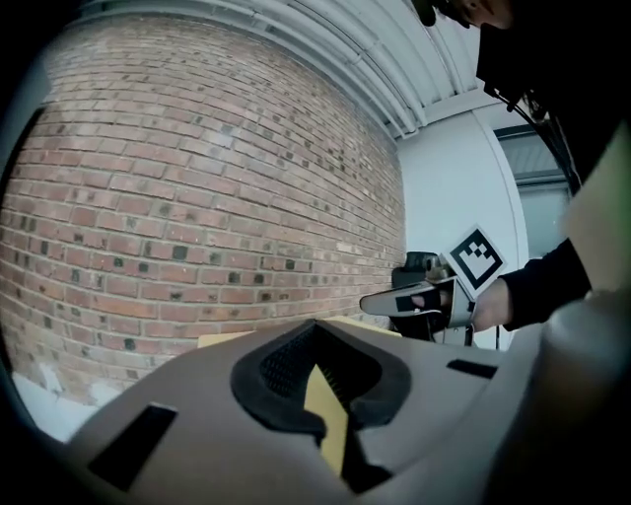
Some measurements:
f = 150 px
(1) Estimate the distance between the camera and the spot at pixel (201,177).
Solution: 38.3 centimetres
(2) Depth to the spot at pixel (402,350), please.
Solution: 5.9 centimetres
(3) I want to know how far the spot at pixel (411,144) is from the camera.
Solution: 143.9 centimetres
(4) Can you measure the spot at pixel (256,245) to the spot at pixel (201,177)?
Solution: 29.5 centimetres
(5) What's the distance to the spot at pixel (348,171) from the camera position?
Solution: 85.0 centimetres
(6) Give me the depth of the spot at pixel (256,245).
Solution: 50.0 centimetres
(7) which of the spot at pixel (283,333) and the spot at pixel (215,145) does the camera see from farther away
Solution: The spot at pixel (215,145)
